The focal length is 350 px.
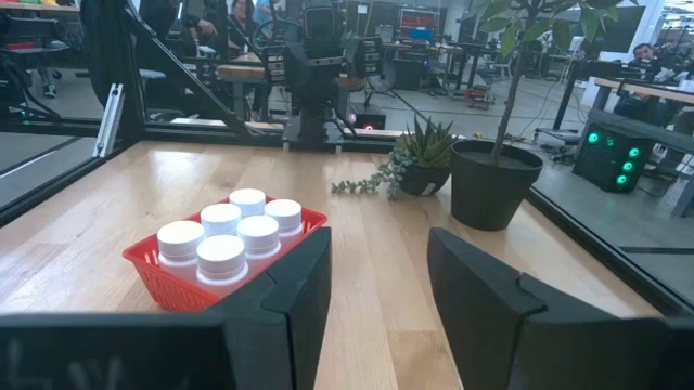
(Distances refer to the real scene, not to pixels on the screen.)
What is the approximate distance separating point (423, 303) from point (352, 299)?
0.069 m

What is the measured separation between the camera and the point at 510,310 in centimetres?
6.1

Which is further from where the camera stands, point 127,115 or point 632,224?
point 632,224

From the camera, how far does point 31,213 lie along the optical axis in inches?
16.62

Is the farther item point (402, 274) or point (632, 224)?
point (632, 224)

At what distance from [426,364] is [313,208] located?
0.900 feet

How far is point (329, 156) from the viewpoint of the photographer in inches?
27.62

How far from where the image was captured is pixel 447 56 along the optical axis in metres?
3.950

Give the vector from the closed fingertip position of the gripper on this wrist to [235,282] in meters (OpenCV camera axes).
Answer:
(-0.095, 0.046, 0.156)

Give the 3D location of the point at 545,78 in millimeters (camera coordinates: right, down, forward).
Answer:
(2281, -1360, 4020)

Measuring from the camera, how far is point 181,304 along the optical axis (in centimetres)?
27.9

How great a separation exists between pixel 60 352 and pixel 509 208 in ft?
1.623

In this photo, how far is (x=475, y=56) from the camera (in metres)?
4.001

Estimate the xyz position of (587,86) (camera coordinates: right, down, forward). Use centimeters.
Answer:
(235.5, -108.7, 342.9)

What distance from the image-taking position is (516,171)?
0.432 metres

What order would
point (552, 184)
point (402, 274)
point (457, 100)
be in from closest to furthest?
point (402, 274), point (552, 184), point (457, 100)

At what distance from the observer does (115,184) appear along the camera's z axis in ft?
1.684

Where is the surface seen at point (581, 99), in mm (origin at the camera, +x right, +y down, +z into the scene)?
(2339, -975, 3487)

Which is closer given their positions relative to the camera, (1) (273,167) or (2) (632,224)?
(1) (273,167)

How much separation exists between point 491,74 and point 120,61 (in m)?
4.240

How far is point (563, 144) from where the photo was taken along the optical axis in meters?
3.221

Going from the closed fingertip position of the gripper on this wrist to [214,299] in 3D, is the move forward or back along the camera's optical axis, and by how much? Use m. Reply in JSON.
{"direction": "forward", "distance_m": 0.141}

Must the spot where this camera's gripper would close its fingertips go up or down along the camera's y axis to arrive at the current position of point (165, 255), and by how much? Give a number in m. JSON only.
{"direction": "down", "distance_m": 0.028}

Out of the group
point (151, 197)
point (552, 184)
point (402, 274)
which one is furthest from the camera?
point (552, 184)

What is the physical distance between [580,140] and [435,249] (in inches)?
135.39

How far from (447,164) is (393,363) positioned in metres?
0.329

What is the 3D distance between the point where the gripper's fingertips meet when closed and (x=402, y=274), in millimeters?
286
